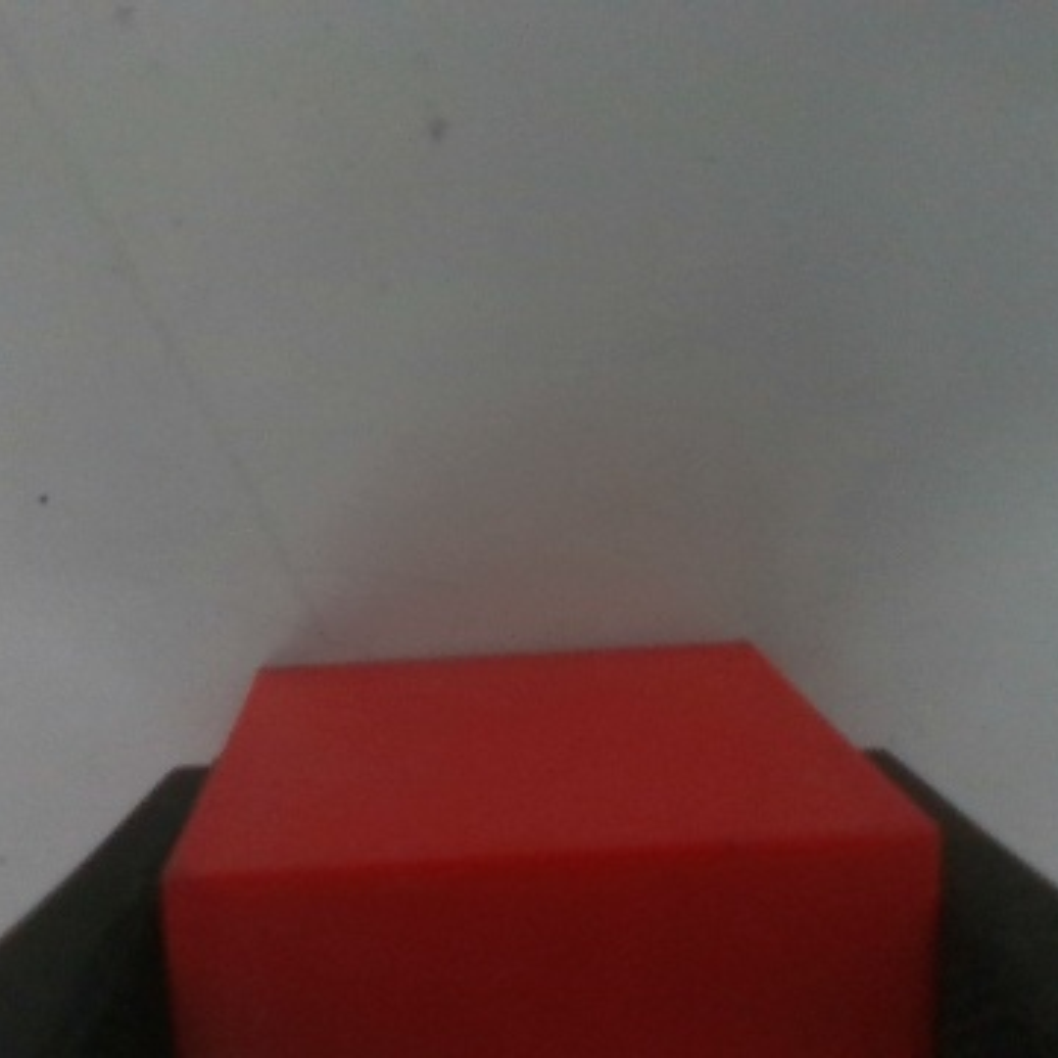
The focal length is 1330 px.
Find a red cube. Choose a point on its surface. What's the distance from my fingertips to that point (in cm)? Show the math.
Where the fingertips would meet: at (544, 855), depth ≈ 11.9 cm
Red cube: at (562, 853), depth ≈ 9.4 cm
Ahead = object depth − fingertip depth = 9.4 − 11.9 = -2.5 cm
Right of the fingertips ≈ 0.1 cm
Down from the fingertips ≈ -0.6 cm
Total distance = √(ahead² + right² + down²) = √((-2.5)² + 0.1² + (-0.6)²) = 2.6 cm
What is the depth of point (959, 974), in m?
0.089
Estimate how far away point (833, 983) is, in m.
0.097
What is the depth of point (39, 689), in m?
0.130
